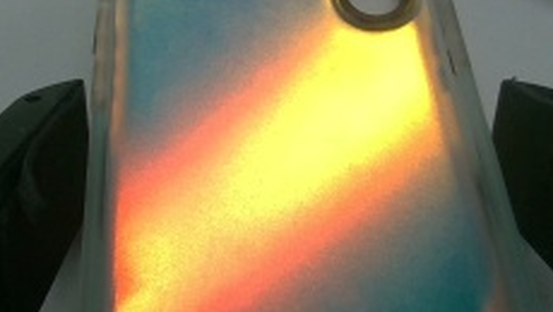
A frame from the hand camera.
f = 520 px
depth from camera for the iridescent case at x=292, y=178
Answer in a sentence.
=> It's roughly 86mm from the lens.
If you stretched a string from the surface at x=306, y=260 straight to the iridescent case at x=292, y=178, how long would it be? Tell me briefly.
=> Just about 13mm.
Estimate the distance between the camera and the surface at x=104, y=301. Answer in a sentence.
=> That's 80mm.
